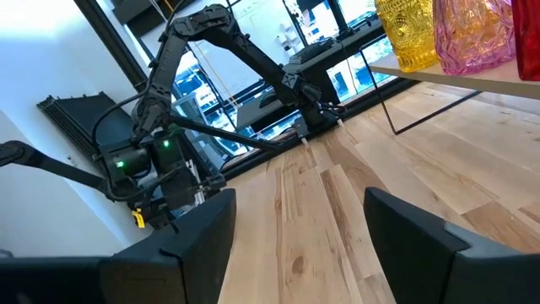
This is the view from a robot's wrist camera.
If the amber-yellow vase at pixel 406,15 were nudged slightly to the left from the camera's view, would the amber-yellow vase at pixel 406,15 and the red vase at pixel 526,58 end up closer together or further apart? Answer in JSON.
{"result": "further apart"}
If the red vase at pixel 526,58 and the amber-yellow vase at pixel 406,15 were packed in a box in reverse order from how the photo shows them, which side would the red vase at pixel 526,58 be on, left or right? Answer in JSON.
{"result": "left"}
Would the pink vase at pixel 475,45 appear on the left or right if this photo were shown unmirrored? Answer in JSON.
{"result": "right"}
